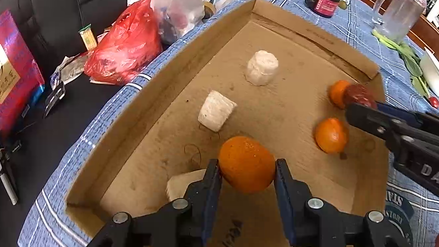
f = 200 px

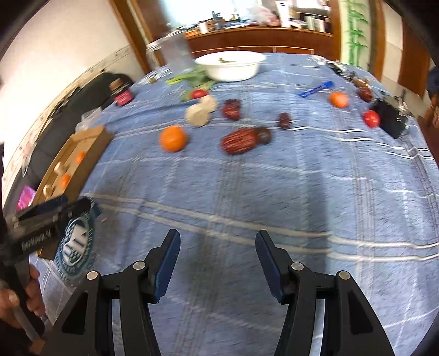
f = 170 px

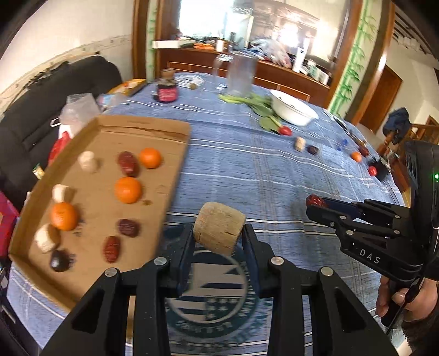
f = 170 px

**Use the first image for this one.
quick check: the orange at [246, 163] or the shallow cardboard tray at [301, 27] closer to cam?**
orange

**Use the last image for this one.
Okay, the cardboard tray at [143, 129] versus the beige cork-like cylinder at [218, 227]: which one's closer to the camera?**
beige cork-like cylinder

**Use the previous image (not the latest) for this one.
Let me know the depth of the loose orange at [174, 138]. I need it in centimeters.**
20.7

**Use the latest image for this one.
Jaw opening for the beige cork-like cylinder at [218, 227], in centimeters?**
2.9

